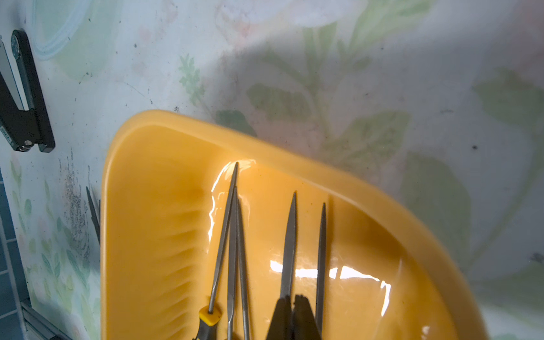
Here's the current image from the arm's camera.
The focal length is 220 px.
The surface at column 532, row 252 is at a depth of 8 cm.
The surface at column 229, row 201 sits 15 cm from the camera.
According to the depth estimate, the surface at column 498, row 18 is 8 cm from the camera.
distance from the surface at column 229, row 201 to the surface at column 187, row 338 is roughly 12 cm
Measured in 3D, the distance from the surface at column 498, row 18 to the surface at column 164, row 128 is 14 cm.
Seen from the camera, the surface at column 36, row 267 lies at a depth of 43 cm.
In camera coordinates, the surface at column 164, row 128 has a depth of 10 cm.
